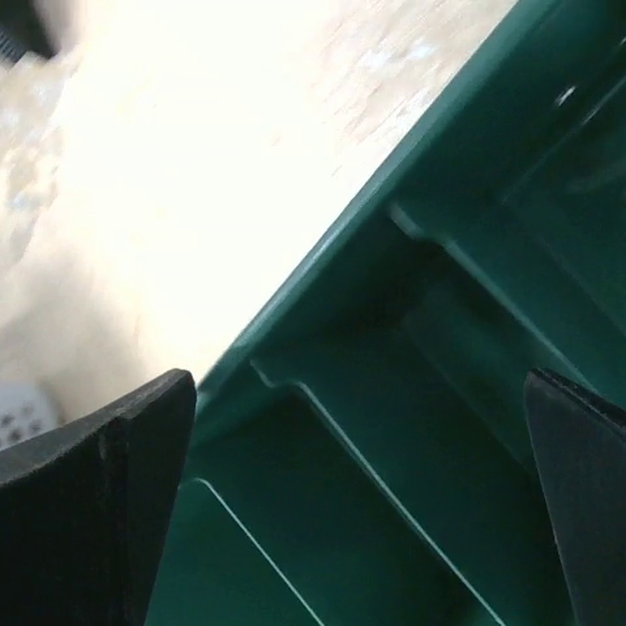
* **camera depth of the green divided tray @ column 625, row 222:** 17 centimetres
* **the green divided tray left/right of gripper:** right
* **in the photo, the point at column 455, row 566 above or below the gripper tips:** below
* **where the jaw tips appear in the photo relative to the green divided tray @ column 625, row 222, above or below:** below
